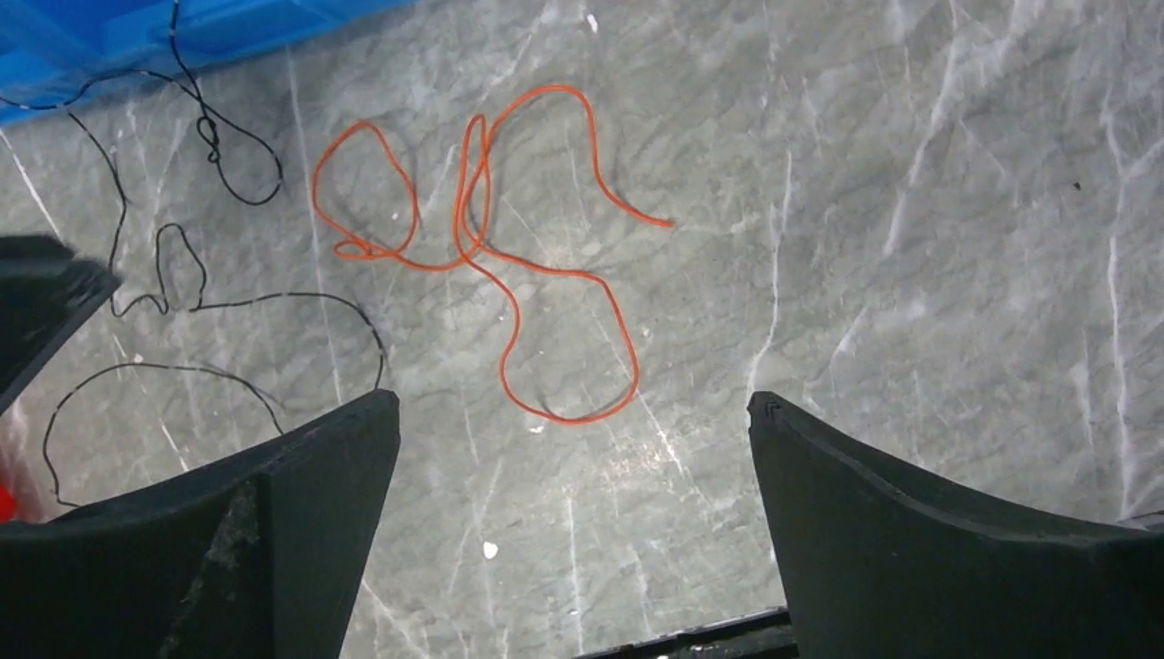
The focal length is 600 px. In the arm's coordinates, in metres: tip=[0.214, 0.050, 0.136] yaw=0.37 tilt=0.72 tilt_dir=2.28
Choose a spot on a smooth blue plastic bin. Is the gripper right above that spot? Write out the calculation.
Smooth blue plastic bin: at (70, 40)
Spot straight below the gripper: (661, 314)
Error right in the picture ≈ -0.235 m
Error up in the picture ≈ 0.116 m
Picture right, in the arm's axes = (cos(yaw), sin(yaw)) = (cos(0.37), sin(0.37)) = (0.932, 0.362)
Picture up, in the arm's axes = (-sin(yaw), cos(yaw)) = (-0.362, 0.932)
Move = error right * picture right + error up * picture up = -0.235 * (0.932, 0.362) + 0.116 * (-0.362, 0.932) = (-0.261, 0.023) m
Goal = tip + move = (0.214, 0.050) + (-0.261, 0.023) = (-0.047, 0.073) m
Length of the move = sqrt((-0.261)^2 + 0.023^2) = 0.262 m
Lined up (within 0.02 m)? 0.262 >= 0.02, so no
